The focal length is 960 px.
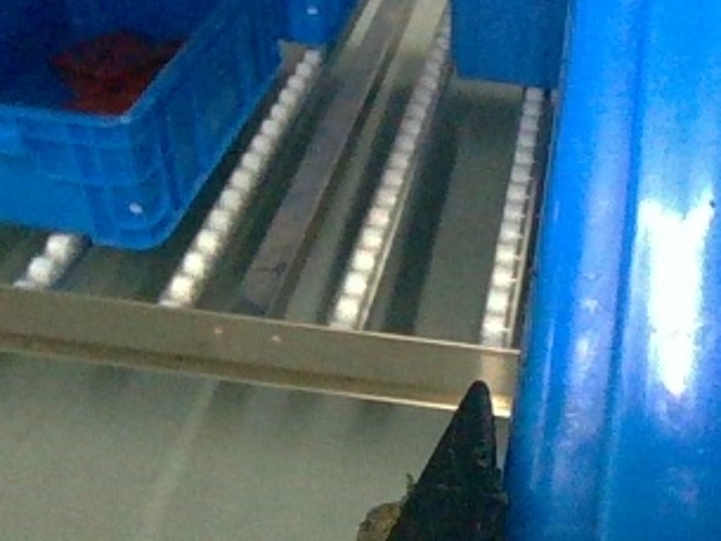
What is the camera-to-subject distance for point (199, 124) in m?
1.06

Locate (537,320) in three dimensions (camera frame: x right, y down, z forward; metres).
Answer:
(0.015, 0.004, 0.081)

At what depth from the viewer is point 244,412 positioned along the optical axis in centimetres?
109.1

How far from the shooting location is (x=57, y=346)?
1.03 meters

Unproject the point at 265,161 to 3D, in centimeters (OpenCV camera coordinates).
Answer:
(-10.9, -13.0, 115.8)

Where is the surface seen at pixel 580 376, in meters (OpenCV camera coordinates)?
(0.018, 0.009, 0.077)

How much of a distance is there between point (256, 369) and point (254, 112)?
0.45 m

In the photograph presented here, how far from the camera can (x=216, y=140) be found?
43.88 inches

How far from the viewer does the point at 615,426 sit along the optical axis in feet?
0.24

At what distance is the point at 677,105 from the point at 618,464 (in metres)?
0.03

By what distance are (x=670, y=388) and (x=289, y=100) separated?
1.19 metres

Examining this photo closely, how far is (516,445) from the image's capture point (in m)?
0.08

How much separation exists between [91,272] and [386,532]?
1141 millimetres

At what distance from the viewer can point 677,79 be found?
0.252 ft

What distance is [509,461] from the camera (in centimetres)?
7.9

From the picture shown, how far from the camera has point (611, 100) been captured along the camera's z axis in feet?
0.27
